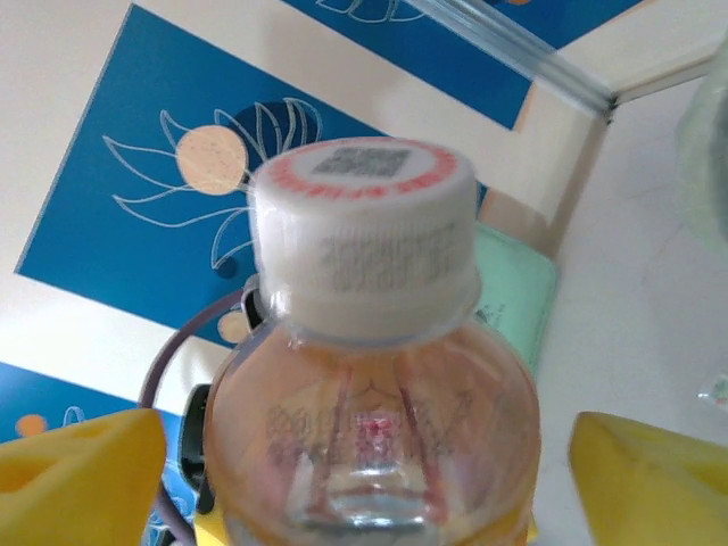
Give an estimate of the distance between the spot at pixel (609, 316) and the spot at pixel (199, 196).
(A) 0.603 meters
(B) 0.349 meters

(A) 0.603 meters

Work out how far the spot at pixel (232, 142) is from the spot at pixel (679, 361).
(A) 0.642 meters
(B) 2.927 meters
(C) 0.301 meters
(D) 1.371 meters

(A) 0.642 meters

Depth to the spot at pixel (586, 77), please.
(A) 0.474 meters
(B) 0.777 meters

(B) 0.777 meters

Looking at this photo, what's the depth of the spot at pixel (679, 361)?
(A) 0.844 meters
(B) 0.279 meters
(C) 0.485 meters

(C) 0.485 meters

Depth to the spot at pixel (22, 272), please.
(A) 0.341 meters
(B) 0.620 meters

(B) 0.620 meters

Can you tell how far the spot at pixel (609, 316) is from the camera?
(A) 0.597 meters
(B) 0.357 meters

(A) 0.597 meters

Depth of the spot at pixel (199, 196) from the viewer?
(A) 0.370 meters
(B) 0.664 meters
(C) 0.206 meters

(B) 0.664 meters

